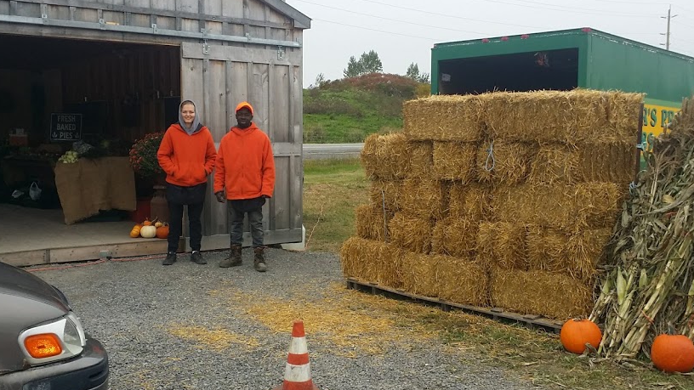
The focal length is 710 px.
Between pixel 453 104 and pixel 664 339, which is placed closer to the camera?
pixel 664 339

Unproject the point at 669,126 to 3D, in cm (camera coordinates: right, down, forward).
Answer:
(280, -60, 615)

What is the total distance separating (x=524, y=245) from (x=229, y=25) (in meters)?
5.41

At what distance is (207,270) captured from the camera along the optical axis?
344 inches

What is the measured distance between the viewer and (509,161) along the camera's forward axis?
6471 mm

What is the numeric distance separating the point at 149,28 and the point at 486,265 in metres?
5.27

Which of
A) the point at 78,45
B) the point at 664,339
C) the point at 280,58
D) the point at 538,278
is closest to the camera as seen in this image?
the point at 664,339

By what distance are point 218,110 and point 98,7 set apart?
197 cm

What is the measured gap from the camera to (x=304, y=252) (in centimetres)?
1043

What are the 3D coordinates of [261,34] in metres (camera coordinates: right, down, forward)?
(-1.20, -2.26, 10.09)

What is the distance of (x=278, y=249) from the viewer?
34.5 ft

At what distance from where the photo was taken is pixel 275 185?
1031 centimetres

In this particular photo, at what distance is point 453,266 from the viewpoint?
6.86 meters

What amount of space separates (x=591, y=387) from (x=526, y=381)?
17.1 inches

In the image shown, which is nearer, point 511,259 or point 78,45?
point 511,259

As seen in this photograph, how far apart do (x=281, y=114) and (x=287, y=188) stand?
1073 millimetres

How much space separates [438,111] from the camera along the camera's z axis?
7024 mm

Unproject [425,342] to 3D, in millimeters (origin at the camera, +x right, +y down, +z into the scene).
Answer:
(652, 1226, 5880)

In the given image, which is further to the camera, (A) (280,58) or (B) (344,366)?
(A) (280,58)

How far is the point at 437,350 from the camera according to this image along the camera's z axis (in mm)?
5660

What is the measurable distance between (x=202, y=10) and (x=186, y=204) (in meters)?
2.61

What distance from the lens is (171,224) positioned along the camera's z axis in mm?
9121

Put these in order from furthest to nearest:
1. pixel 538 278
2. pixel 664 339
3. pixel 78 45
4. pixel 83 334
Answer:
pixel 78 45
pixel 538 278
pixel 664 339
pixel 83 334
